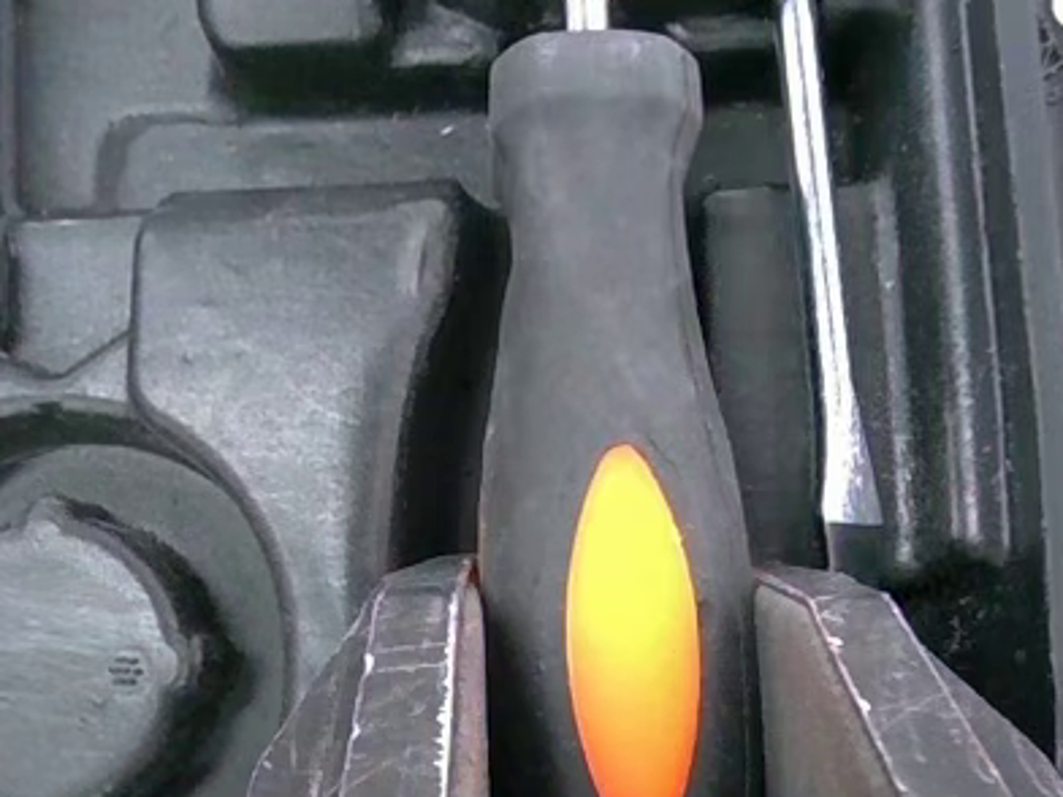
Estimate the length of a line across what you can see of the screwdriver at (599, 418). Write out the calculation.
Real size ≈ 1.9 cm
Edge pixels: (489, 425), (717, 411)
Size in the image = √((717 − 489)² + (425 − 411)²) = 228 px
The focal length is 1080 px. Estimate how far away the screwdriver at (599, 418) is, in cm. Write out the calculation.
Depth = focal length × real size / size in the image = 1080 × 1.9 / 228 = 9.0 cm
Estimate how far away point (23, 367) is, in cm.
10.9
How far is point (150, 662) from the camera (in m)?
0.098
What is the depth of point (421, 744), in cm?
6.4
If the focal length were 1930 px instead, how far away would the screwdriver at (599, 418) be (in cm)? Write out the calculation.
Depth = focal length × real size / size in the image = 1930 × 1.9 / 228 = 16.1 cm
